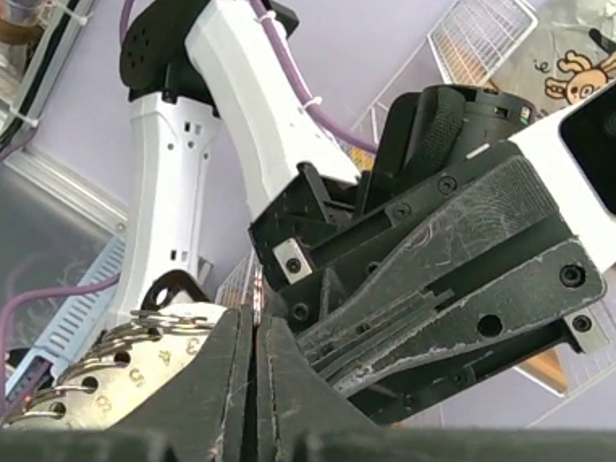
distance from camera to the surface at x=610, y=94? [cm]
It's 21.2 centimetres away.
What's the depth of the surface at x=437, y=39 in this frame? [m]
The depth is 0.632 metres.
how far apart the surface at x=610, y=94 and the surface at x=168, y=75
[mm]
It comes to 345 millimetres.
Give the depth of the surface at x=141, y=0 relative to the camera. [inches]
25.5 inches, roughly.
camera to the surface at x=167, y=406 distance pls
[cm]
I'd estimate 8.8 centimetres.
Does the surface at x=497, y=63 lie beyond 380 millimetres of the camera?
Yep.
